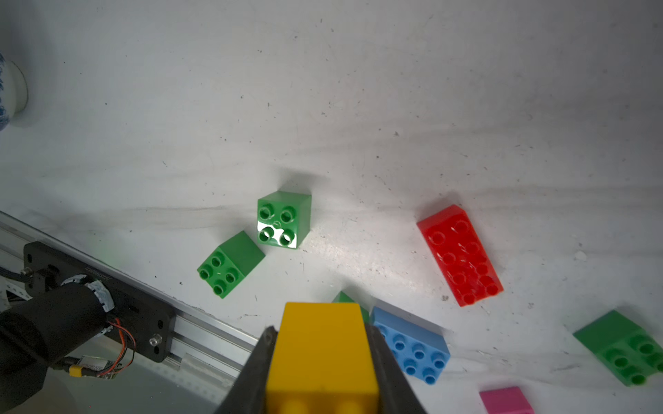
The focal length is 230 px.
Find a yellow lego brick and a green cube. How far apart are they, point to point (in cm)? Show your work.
Yellow lego brick: at (321, 378), depth ≈ 6.7 cm
Green cube: at (231, 262), depth ≈ 18.2 cm
Offset in the image plane ≈ 7.1 cm
Depth offset = 18.2 − 6.7 = 11.5 cm
Straight-line distance = √(offset in the image plane² + depth offset²) = √(7.1² + 11.5²) = 13.5 cm
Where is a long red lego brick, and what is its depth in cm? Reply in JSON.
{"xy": [447, 230], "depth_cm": 16.4}
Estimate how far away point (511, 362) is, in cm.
19.3
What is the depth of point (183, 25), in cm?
18.9
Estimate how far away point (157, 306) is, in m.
0.250
